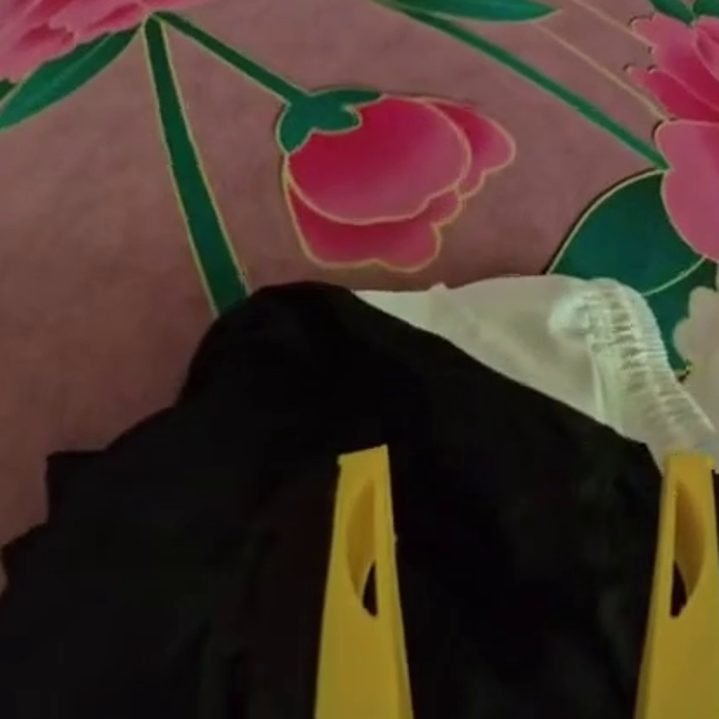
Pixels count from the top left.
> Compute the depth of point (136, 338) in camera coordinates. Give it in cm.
25.4
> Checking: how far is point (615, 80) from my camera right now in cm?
37.5
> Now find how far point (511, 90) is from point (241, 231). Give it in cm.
22.8
